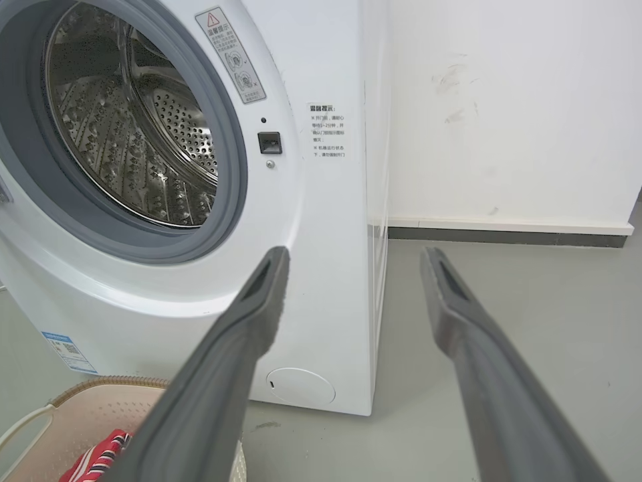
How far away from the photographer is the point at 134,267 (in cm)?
49.3

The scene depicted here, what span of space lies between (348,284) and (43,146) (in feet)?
1.504

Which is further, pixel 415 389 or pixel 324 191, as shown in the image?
pixel 415 389

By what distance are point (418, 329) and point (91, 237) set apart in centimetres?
62.2

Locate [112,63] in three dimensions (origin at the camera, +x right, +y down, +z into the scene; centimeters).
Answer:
(-39.1, -33.3, 63.4)

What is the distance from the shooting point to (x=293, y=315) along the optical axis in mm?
442

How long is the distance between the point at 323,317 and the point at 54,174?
1.389ft

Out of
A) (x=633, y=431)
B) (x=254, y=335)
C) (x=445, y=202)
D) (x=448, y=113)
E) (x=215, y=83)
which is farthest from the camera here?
(x=445, y=202)

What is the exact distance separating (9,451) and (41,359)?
22.3 centimetres

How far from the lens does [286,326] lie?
0.458m

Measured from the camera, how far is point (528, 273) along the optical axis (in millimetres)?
828

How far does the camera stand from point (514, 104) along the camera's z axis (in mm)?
760

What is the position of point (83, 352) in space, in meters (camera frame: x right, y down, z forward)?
(-0.435, 0.204, 0.631)

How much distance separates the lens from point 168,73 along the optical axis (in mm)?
685

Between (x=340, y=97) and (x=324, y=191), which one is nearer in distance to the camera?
(x=340, y=97)

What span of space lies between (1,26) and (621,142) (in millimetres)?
1145

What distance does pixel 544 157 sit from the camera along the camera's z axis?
0.802m

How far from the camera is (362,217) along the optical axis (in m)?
0.337

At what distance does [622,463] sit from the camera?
441 millimetres

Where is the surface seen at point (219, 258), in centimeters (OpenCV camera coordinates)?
(-13.2, 2.3, 44.5)

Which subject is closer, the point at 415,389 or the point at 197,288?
the point at 197,288

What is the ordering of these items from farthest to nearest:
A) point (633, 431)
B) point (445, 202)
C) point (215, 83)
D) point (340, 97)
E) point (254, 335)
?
point (445, 202), point (633, 431), point (215, 83), point (340, 97), point (254, 335)

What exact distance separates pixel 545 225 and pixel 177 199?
94.2cm
